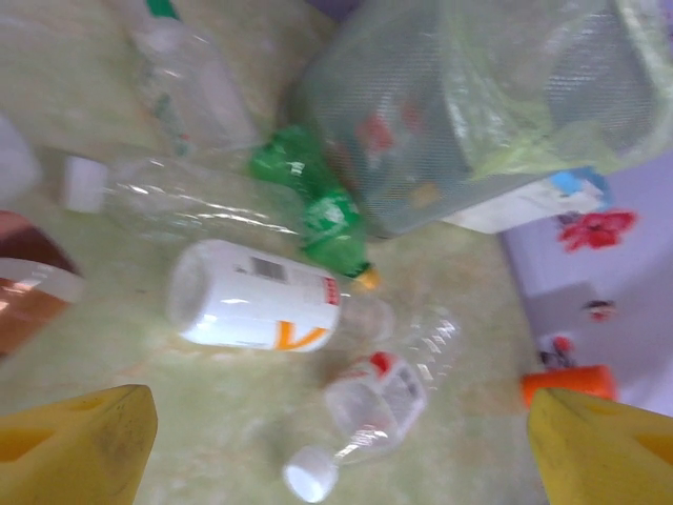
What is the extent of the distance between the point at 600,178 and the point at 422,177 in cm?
39.6

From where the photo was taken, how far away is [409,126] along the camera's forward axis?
1.071 feet

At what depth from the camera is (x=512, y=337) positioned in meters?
0.64

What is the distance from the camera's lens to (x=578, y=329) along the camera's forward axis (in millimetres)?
702

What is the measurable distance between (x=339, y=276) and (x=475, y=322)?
0.31 meters

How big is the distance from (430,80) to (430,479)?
0.36 m

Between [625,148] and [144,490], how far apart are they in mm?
362

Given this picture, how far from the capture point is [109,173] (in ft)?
0.82

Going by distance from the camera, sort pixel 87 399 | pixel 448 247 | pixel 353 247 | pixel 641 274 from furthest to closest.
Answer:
pixel 641 274
pixel 448 247
pixel 353 247
pixel 87 399

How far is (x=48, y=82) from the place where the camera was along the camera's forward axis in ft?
0.90

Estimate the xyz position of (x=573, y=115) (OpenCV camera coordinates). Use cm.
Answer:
(15.1, -8.7, 26.1)

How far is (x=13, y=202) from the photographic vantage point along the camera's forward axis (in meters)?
0.24

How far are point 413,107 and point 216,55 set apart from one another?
0.16 meters

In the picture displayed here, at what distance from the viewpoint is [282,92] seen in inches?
17.63

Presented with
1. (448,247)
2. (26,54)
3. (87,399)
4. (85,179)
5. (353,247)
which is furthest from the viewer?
(448,247)

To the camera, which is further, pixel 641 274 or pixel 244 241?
pixel 641 274

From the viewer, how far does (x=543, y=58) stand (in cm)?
23.8

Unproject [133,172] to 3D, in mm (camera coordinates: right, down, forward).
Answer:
(-127, -50, 256)

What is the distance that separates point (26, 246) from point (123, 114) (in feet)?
0.53

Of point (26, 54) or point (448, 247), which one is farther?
point (448, 247)

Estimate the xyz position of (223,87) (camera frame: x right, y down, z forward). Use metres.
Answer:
(-0.086, -0.125, 0.314)

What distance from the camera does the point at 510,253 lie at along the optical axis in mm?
788

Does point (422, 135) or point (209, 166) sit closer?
point (209, 166)
